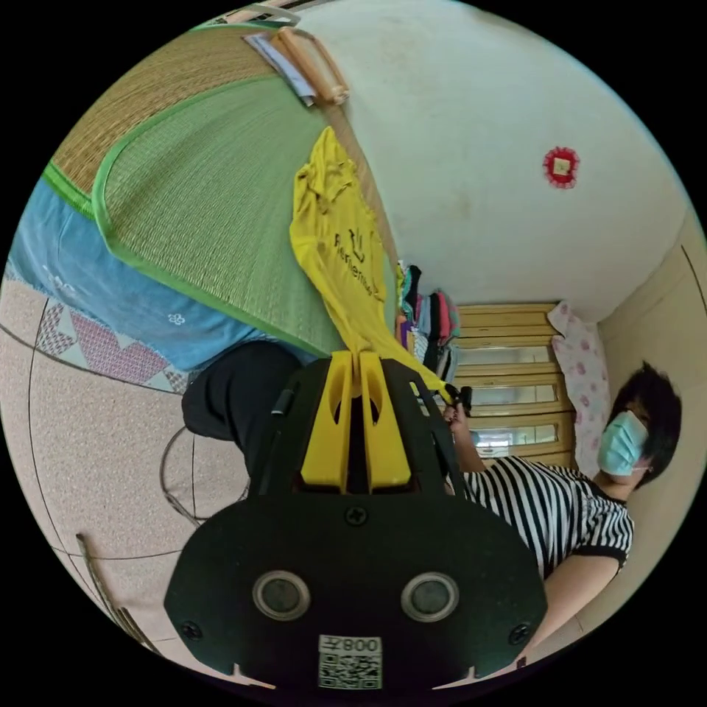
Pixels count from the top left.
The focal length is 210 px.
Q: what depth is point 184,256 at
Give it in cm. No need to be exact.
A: 13
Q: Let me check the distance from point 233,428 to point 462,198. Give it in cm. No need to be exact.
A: 117
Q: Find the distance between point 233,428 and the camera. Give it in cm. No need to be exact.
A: 22
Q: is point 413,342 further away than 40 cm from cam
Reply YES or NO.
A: YES
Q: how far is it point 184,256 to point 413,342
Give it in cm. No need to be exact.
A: 91
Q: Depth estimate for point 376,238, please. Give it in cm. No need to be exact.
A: 71
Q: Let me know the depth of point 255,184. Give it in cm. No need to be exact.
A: 19
